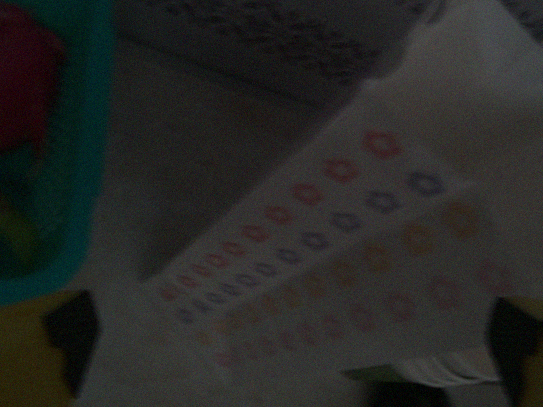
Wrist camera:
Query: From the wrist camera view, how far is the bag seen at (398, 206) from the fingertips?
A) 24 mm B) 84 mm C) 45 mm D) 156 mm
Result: B
